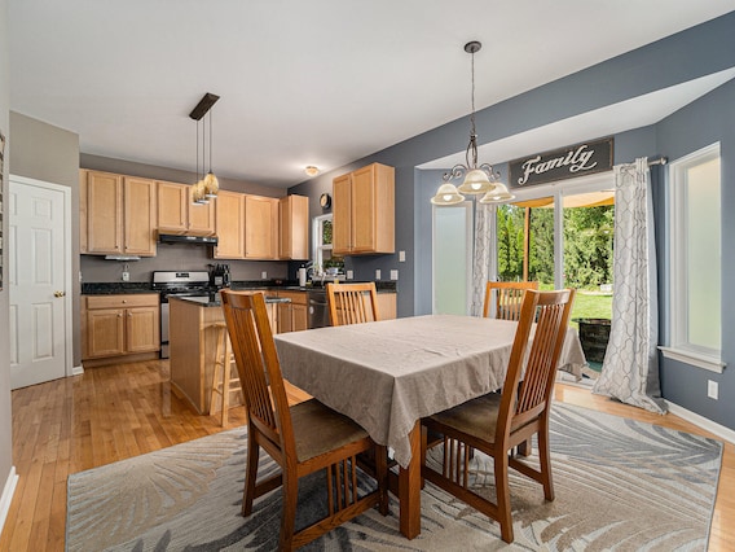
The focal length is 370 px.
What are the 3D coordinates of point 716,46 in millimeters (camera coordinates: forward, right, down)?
(2178, 2122, -1397)

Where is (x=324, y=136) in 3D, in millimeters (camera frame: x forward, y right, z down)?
(4216, -477, -1563)

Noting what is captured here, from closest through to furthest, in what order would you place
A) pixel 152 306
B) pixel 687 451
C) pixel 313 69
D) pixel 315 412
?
1. pixel 315 412
2. pixel 687 451
3. pixel 313 69
4. pixel 152 306

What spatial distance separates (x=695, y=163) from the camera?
9.04ft

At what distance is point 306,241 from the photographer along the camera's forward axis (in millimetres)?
6064

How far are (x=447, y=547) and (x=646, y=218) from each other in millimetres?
2869

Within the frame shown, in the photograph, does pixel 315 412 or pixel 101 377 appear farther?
pixel 101 377

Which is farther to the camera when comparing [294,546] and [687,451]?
[687,451]

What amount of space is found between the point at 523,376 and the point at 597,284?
2.51m

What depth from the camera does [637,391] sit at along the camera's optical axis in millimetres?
2931

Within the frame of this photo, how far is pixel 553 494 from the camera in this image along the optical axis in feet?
5.69

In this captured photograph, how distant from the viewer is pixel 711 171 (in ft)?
8.80

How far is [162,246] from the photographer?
5444mm

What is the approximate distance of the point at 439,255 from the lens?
4.37 metres

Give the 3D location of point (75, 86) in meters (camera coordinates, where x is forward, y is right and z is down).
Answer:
(3.13, -2.35, -1.54)

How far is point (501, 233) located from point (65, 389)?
4660mm

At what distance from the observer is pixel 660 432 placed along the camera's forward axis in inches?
97.3

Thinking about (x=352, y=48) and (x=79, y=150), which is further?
(x=79, y=150)

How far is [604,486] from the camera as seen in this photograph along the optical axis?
6.10 ft

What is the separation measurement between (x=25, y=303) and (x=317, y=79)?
3567mm

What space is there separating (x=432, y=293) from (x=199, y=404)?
2590mm

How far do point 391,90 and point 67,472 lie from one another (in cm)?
339

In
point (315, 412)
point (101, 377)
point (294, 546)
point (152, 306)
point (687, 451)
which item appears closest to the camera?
point (294, 546)
